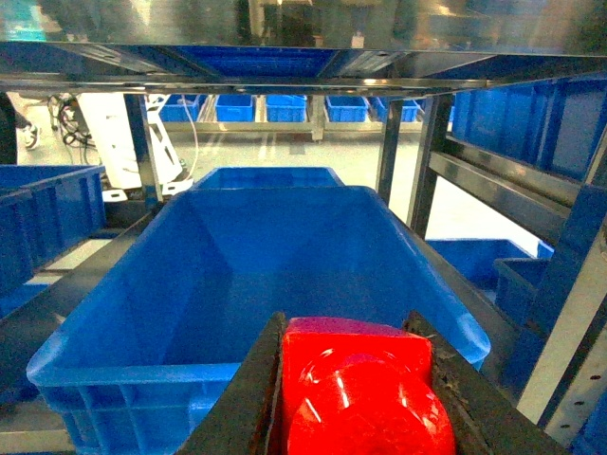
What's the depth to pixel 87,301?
Around 33.4 cm.

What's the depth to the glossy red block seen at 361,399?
Around 6.5 cm.

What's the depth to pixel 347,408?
Around 6.5 cm.

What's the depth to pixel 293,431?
Around 6.2 cm.

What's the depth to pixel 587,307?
Around 36.6 cm.

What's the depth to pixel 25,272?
Around 73.0 cm.

